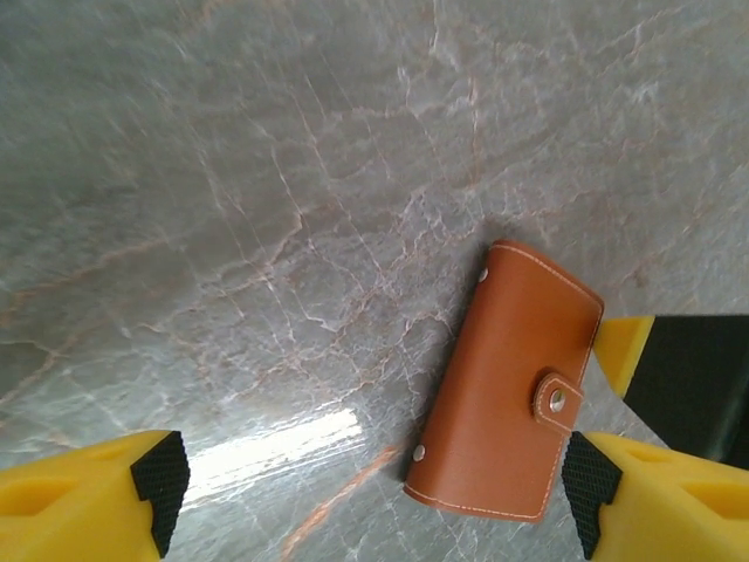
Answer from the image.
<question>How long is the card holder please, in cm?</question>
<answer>10.5 cm</answer>
